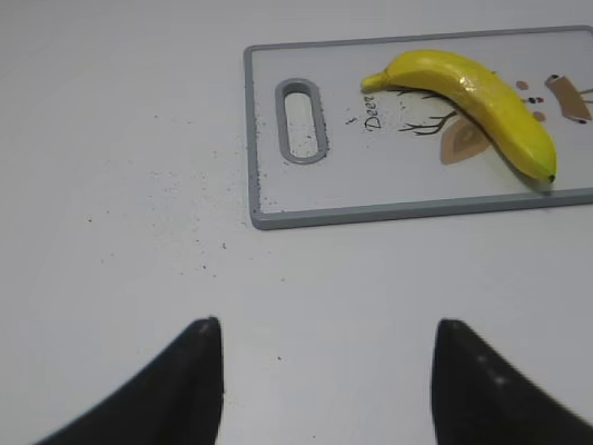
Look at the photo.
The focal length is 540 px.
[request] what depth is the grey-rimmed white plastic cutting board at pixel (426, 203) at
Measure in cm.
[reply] 42.4 centimetres
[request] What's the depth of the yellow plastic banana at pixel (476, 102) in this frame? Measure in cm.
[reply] 45.6 centimetres
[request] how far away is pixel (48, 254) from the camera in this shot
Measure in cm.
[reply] 42.5 centimetres
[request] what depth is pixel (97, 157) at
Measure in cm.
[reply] 48.6 centimetres
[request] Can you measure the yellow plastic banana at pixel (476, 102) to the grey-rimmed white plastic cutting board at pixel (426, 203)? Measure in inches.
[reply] 4.1 inches
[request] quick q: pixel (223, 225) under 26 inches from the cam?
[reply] yes
